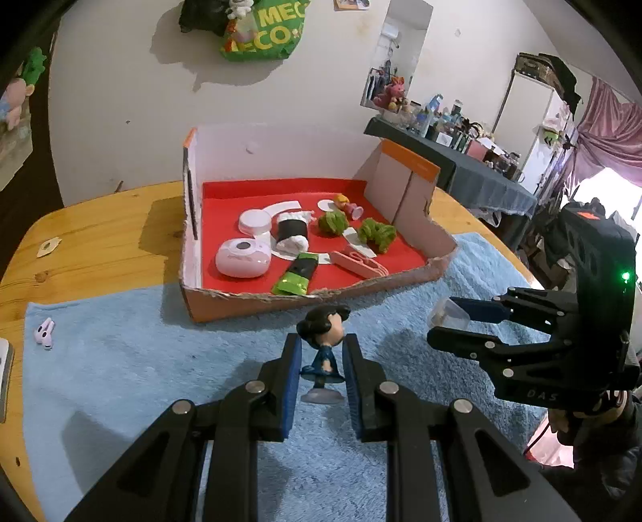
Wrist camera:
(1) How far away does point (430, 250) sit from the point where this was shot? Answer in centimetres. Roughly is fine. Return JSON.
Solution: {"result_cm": 29}
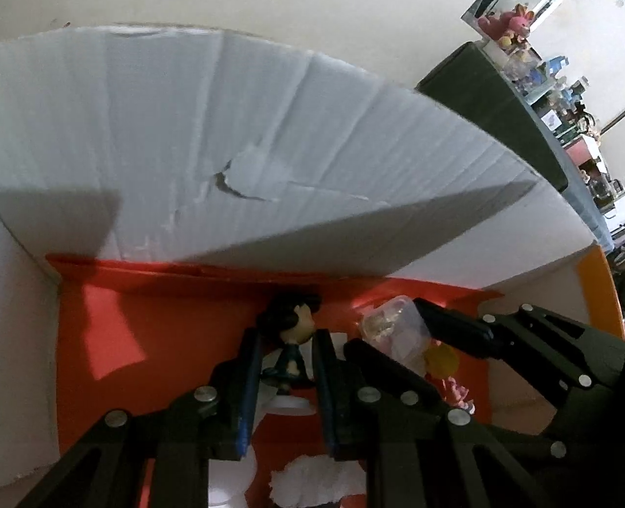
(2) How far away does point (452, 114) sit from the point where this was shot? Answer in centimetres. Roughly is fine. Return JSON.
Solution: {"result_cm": 6}
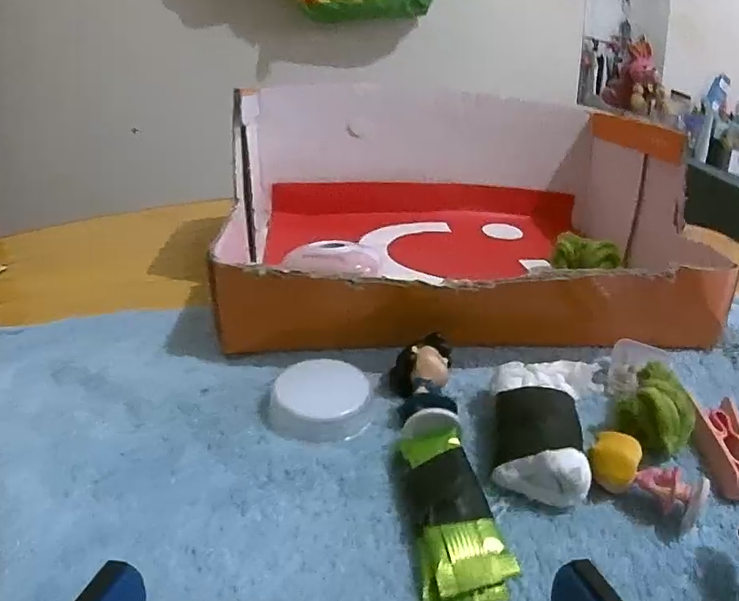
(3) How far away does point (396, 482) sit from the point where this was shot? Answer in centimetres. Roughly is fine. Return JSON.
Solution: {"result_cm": 15}
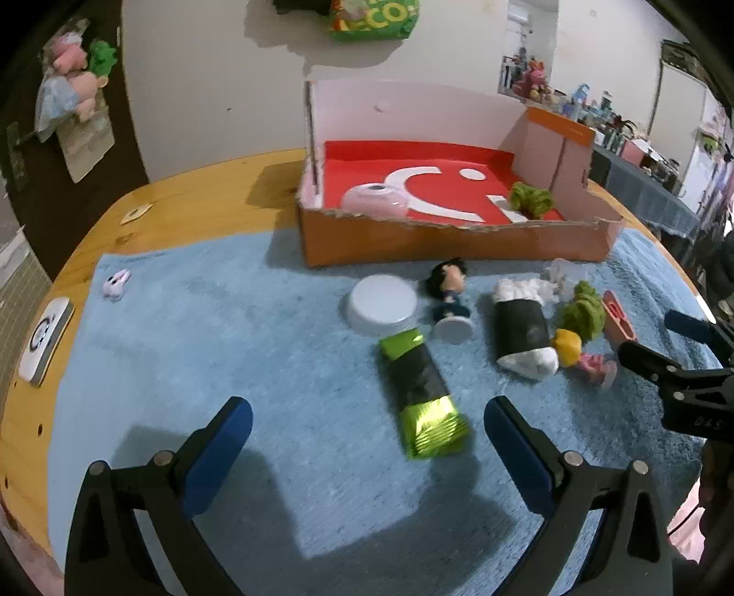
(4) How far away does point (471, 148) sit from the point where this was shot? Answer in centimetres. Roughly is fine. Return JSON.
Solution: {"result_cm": 30}
